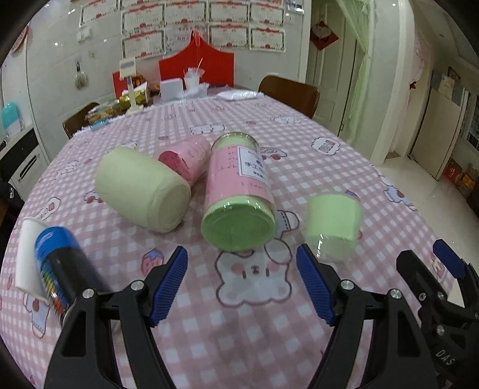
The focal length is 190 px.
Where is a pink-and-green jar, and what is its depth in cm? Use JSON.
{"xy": [239, 197], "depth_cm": 13.7}
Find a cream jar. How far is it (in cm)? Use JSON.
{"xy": [144, 188], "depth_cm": 14.9}
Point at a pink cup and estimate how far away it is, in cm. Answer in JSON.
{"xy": [186, 159], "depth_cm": 20.5}
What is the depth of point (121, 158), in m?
0.165
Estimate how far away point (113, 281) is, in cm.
14.1
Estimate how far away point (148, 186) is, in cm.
15.0
